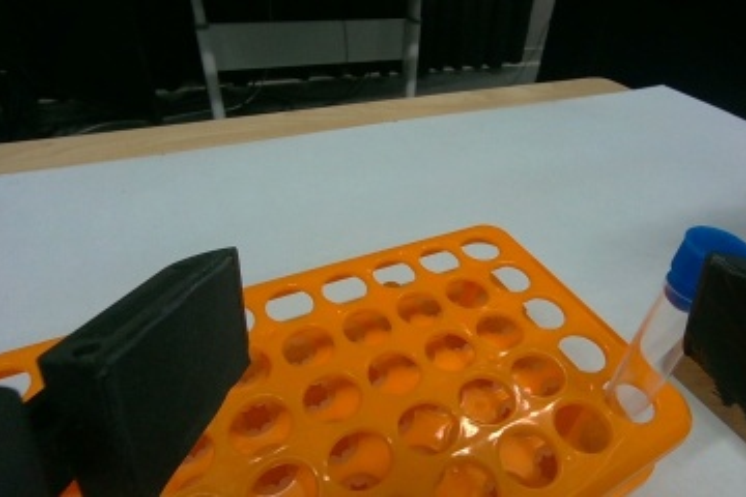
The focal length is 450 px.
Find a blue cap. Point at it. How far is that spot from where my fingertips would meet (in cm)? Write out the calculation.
Where the fingertips would meet: pixel (461, 279), depth ≈ 11.4 cm
Blue cap: pixel (707, 241), depth ≈ 10.3 cm
Forward = object depth − fingertip depth = 10.3 − 11.4 = -1.1 cm
Right of the fingertips ≈ 5.6 cm
Down from the fingertips ≈ -0.9 cm
Straight-line distance = √(forward² + right² + down²) = √((-1.1)² + 5.6² + (-0.9)²) = 5.8 cm
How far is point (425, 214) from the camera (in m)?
0.32
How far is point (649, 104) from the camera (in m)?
0.54
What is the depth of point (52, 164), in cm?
35.0
